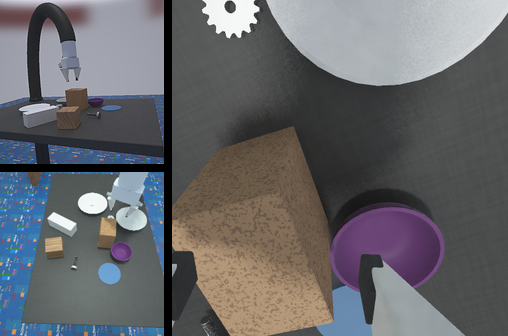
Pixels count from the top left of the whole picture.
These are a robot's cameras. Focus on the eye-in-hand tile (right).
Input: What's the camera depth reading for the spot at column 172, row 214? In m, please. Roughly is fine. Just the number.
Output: 0.13
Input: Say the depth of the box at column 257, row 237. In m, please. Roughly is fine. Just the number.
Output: 0.13
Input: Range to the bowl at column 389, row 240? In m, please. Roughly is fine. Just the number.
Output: 0.25
